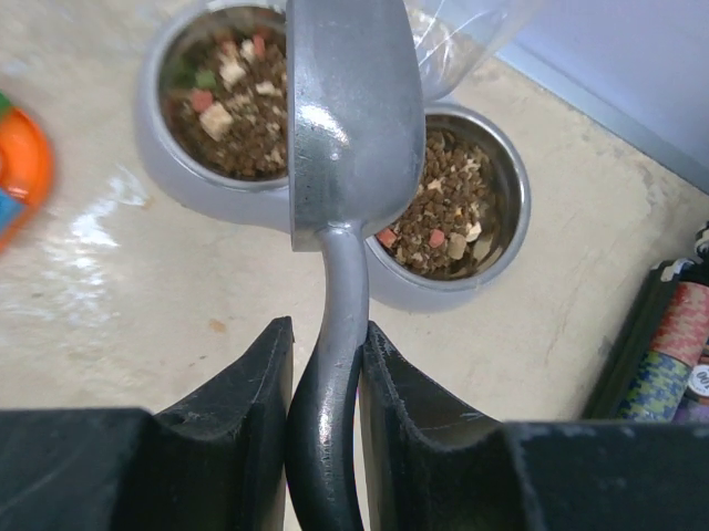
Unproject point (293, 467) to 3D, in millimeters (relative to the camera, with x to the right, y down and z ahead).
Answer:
(-14, 44, 104)

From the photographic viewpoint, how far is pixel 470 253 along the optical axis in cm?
37.6

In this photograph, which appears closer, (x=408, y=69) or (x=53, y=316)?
(x=408, y=69)

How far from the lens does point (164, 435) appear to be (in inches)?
1.50

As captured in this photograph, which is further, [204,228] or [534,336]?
[534,336]

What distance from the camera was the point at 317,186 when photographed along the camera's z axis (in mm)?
124

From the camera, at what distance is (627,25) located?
0.365 metres

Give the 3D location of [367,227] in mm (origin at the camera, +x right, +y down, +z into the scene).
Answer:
(3, -11, 136)

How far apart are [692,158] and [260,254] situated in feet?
1.325

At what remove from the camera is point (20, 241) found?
317mm

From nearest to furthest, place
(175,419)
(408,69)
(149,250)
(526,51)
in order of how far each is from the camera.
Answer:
(175,419) < (408,69) < (149,250) < (526,51)

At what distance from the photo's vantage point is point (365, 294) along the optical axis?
0.130 m

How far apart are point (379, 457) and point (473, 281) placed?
263 mm

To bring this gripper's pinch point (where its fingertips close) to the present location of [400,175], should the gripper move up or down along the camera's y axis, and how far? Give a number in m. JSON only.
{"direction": "up", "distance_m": 0.052}

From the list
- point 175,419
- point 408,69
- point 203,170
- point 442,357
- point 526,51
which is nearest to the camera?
point 175,419

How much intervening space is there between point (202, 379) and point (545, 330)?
0.285m

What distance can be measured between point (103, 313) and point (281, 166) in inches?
6.41

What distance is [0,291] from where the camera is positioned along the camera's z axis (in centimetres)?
31.2

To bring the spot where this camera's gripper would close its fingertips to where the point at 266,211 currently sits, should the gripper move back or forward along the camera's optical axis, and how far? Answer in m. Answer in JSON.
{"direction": "forward", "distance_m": 0.186}

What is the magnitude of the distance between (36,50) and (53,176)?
0.091 m

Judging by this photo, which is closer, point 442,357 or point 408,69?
point 408,69

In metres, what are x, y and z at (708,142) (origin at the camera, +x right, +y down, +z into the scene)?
(0.308, -0.108, 0.432)

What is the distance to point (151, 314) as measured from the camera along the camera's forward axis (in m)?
0.336

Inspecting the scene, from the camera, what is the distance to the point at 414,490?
5.6 centimetres

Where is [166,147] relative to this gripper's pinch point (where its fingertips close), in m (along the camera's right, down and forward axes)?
(-0.109, -0.103, 0.151)

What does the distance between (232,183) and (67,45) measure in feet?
0.545

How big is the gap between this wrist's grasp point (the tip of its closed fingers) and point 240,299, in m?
0.218
